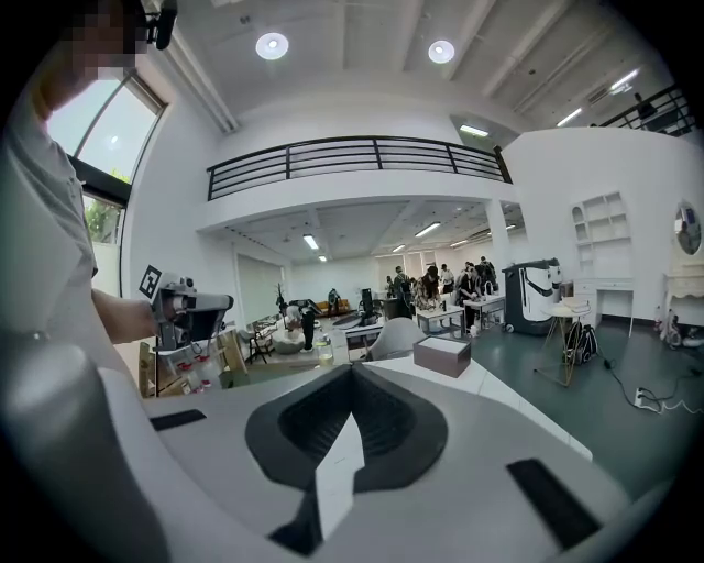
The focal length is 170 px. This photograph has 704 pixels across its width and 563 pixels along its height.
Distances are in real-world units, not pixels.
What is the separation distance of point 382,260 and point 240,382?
185.43 inches

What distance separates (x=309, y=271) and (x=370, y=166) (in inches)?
143.67

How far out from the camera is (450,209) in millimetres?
3458

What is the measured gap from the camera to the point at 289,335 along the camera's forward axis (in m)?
4.050

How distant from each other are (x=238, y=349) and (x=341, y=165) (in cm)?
329.8

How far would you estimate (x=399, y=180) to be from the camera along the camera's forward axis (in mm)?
2277

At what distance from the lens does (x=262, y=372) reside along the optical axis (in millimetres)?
2522

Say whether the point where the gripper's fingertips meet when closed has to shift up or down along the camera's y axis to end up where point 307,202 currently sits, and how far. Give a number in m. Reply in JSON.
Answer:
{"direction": "up", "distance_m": 1.193}

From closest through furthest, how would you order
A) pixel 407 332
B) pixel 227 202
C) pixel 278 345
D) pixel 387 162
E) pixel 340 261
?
1. pixel 407 332
2. pixel 227 202
3. pixel 387 162
4. pixel 278 345
5. pixel 340 261

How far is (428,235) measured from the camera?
16.301 feet

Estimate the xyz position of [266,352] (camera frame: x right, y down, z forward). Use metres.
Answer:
(-2.037, 1.640, 3.431)

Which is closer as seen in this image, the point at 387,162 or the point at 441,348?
the point at 441,348

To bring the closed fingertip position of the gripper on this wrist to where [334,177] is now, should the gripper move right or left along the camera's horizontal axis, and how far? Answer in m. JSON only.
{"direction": "left", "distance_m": 0.282}

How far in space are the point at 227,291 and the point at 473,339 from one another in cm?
453.8

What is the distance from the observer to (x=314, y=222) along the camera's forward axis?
3.162m

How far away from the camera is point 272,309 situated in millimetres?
5227

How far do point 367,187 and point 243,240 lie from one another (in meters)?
3.164

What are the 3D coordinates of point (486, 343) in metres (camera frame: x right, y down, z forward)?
(1.907, 0.891, 1.944)

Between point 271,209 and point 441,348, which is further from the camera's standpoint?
point 271,209

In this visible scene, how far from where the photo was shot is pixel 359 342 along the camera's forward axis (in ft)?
8.358

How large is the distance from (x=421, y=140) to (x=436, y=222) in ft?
6.179

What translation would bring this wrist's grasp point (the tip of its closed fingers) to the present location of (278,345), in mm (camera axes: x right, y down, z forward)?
(-1732, 1419, 3386)

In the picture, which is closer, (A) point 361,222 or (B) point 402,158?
(B) point 402,158

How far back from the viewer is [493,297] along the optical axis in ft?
8.562

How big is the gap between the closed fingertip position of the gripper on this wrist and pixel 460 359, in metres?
0.585

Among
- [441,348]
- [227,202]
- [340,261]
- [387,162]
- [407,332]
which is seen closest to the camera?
[441,348]

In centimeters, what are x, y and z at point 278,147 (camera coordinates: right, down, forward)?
(-132.8, -235.7, 230.0)
